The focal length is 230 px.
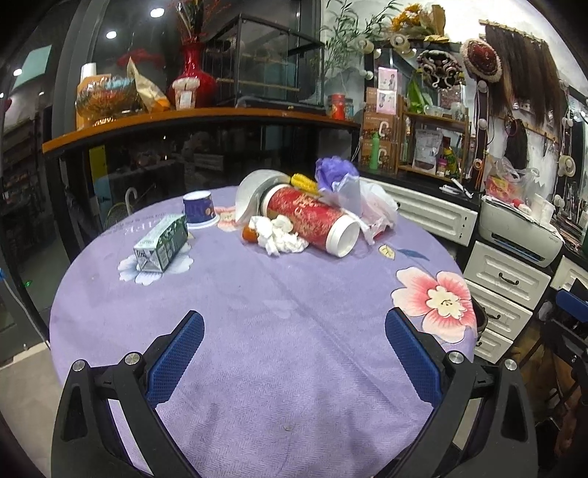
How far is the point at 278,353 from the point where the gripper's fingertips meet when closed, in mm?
90

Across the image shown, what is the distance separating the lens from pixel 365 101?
1.108 m

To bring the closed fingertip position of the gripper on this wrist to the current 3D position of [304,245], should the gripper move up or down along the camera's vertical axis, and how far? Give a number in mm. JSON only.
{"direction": "up", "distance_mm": 38}

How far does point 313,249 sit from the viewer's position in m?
0.366

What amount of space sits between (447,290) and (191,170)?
256.4 centimetres

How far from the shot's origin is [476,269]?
0.703 m

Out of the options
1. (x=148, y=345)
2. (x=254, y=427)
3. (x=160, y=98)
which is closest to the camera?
(x=254, y=427)

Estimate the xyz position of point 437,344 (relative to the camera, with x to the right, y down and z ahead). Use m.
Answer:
(0.058, 0.039, 0.072)

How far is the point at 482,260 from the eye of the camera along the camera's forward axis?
676 mm

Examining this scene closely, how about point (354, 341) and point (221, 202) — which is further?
point (221, 202)

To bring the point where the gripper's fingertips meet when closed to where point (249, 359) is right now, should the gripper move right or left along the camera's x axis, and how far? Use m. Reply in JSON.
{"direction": "left", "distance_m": 0.041}

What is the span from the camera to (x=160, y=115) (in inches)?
19.90

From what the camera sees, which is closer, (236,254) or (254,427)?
(254,427)

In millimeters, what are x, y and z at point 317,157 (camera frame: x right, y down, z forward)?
(174, -674, 1613)

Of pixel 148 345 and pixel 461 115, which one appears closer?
pixel 148 345

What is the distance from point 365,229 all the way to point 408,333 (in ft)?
0.852

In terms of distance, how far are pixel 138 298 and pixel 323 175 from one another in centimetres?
34.1

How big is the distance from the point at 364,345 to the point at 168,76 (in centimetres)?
154.6

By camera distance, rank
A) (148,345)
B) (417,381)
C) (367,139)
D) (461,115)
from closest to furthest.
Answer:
(417,381)
(148,345)
(461,115)
(367,139)

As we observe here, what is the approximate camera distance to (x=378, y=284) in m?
0.287

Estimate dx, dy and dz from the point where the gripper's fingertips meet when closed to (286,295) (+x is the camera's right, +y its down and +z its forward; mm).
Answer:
(-9, 24, 135)

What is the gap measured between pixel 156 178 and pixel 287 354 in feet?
5.953

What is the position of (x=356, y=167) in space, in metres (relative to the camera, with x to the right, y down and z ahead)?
(0.312, -0.399, 1.061)

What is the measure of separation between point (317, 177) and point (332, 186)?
0.162ft

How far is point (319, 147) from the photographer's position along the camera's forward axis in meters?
1.568

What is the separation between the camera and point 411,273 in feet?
1.018

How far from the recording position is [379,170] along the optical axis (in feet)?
3.381
